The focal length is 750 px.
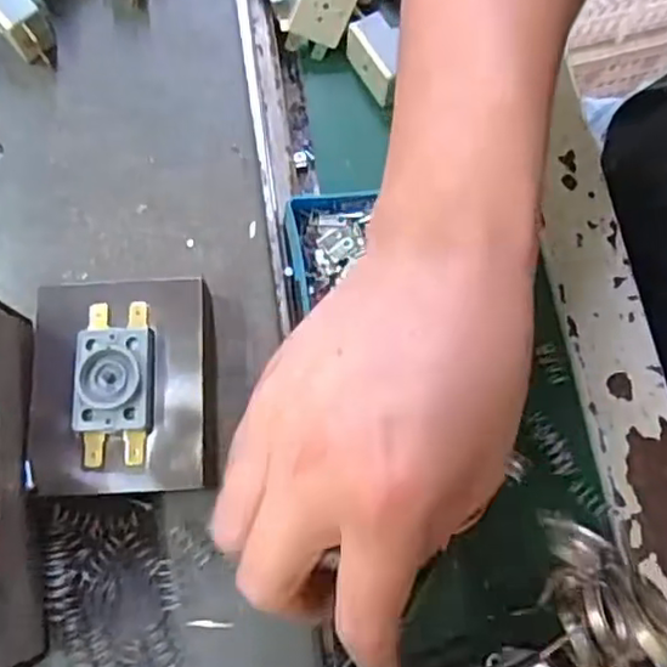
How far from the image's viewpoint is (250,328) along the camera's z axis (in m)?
0.317

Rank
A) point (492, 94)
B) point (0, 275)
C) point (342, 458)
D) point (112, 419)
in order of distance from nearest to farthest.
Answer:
point (342, 458)
point (492, 94)
point (112, 419)
point (0, 275)

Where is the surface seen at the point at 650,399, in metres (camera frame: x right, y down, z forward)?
(0.141, 0.028, 0.347)

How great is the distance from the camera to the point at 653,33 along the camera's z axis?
87.4cm

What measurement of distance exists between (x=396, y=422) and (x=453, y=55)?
0.420 feet

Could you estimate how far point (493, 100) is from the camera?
23.8cm

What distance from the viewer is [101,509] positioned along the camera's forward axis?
0.289 m

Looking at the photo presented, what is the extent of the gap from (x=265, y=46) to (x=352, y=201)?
0.105 metres

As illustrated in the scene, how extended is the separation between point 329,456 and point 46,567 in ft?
0.446

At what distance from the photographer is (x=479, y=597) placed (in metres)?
0.330

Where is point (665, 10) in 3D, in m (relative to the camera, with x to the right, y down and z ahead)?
(0.382, -0.374, 0.846)

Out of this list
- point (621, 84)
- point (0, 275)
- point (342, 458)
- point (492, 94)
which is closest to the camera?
point (342, 458)

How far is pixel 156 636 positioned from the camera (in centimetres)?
28.8

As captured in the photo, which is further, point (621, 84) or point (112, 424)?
point (621, 84)

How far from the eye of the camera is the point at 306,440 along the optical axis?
21.8 cm

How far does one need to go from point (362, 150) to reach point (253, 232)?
0.091 metres

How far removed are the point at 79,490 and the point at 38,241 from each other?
11.3 centimetres

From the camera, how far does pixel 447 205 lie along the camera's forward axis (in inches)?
9.12

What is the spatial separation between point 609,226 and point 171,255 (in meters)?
0.208

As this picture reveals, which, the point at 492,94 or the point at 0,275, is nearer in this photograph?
the point at 492,94

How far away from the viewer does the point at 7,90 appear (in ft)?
1.106

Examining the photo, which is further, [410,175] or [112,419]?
[112,419]

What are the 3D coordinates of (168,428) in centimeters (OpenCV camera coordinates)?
(-6.1, 3.4, 28.1)
